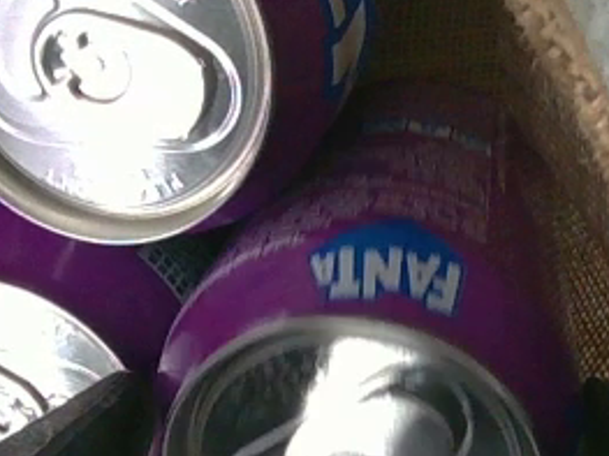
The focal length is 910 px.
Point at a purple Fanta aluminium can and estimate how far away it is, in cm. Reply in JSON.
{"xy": [371, 387], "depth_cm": 10.9}
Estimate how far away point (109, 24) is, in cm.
12.0
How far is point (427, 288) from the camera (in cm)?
11.2
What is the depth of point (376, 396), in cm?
10.9
